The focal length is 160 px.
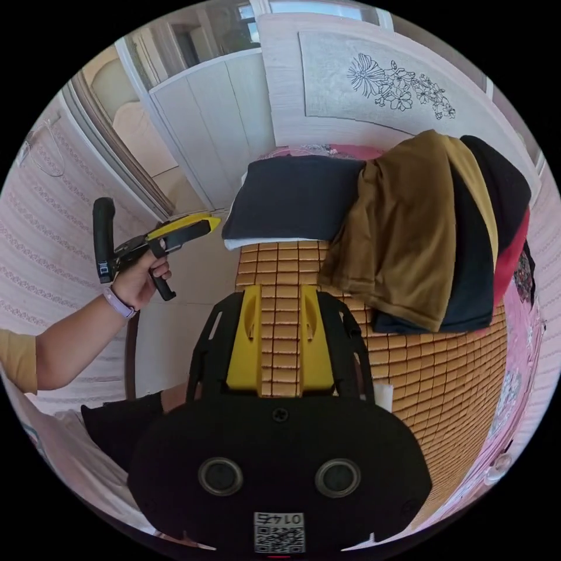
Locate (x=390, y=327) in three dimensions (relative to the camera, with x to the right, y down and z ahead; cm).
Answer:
(16.8, 6.5, 21.6)

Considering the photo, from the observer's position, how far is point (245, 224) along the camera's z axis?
0.301 meters

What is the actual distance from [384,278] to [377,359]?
0.406 feet

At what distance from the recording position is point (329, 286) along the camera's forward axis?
0.251m

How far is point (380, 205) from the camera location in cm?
23.9

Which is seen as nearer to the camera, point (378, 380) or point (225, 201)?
point (378, 380)

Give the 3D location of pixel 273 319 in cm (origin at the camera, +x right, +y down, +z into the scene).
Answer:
(-1.2, 5.2, 25.1)

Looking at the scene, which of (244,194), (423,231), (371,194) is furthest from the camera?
(244,194)

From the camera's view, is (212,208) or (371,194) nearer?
(371,194)

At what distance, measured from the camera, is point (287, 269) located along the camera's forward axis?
27.2cm

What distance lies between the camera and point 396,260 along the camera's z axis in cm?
21.5

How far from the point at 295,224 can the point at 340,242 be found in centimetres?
8.5

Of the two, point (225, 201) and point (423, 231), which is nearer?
point (423, 231)

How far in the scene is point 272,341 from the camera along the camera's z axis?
0.787ft

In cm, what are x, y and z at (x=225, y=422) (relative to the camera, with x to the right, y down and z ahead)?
(-1.8, 4.5, 4.0)

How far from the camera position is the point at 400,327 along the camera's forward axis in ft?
0.699

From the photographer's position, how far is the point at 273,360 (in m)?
0.230

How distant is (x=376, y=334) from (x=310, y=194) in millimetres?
277

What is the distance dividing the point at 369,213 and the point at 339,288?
14.8 centimetres

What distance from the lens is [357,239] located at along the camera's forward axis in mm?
242

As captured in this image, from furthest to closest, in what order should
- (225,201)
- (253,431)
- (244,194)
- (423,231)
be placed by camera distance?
(225,201) > (244,194) > (423,231) > (253,431)

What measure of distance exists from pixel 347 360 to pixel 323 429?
0.034 m

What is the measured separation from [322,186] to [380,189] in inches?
4.55
